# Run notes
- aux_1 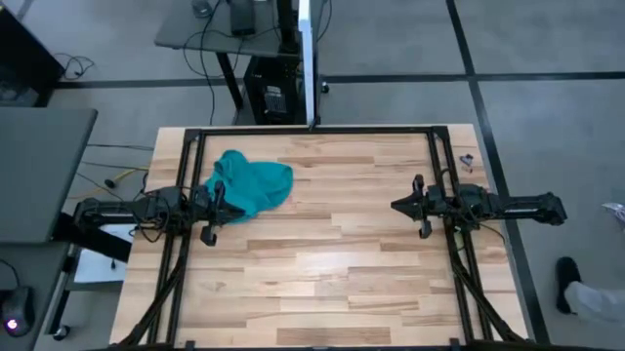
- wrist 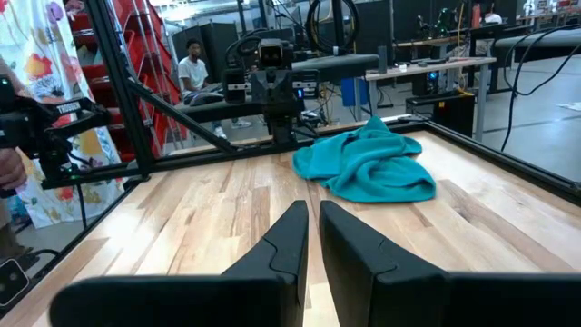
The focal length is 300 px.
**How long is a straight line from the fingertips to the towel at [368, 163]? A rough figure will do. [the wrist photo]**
43 centimetres

